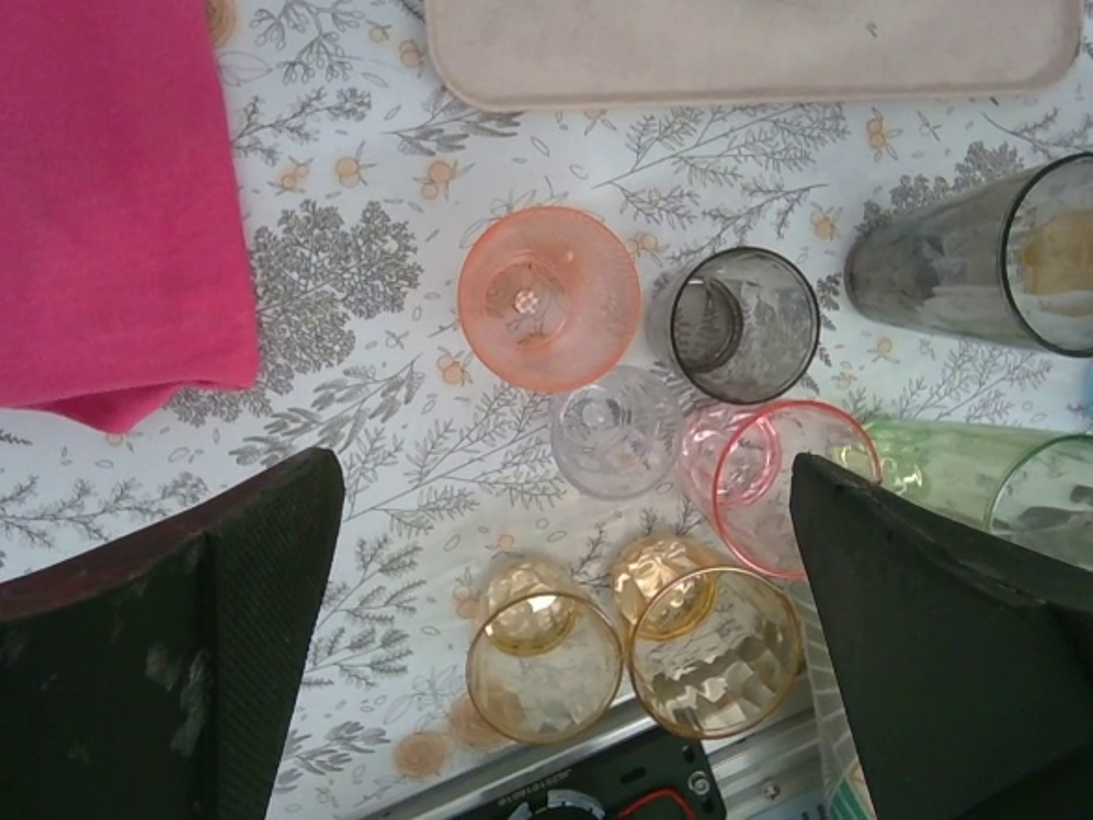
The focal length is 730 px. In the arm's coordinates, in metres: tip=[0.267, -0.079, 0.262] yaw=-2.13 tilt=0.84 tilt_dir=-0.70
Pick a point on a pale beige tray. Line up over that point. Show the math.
Pale beige tray: pixel (550, 17)
Spot straight below the gripper: (497, 389)
Gap right in the picture ≈ 0.027 m
Gap up in the picture ≈ 0.198 m
Picture right, in the arm's axes = (cos(yaw), sin(yaw)) = (cos(-2.13), sin(-2.13)) = (-0.531, -0.848)
Picture up, in the arm's axes = (-sin(yaw), cos(yaw)) = (0.848, -0.531)
Move = gap right · picture right + gap up · picture up = 0.027 · (-0.531, -0.848) + 0.198 · (0.848, -0.531) = (0.154, -0.128) m
Goal = tip + move = (0.267, -0.079) + (0.154, -0.128) = (0.421, -0.207) m
Distance to move = √(0.154² + (-0.128)²) = 0.200 m
Lined up to begin with (within 0.02 m)? 0.200 ≥ 0.02, so no
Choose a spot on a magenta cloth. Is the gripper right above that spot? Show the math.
Magenta cloth: pixel (110, 293)
Spot straight below the gripper: (497, 389)
Gap right in the picture ≈ -0.181 m
Gap up in the picture ≈ 0.048 m
Picture right, in the arm's axes = (cos(yaw), sin(yaw)) = (cos(-2.13), sin(-2.13)) = (-0.531, -0.848)
Picture up, in the arm's axes = (-sin(yaw), cos(yaw)) = (0.848, -0.531)
Move = gap right · picture right + gap up · picture up = -0.181 · (-0.531, -0.848) + 0.048 · (0.848, -0.531) = (0.137, 0.128) m
Goal = tip + move = (0.267, -0.079) + (0.137, 0.128) = (0.404, 0.049) m
Distance to move = √(0.137² + 0.128²) = 0.187 m
Lined up (within 0.02 m)? 0.187 ≥ 0.02, so no
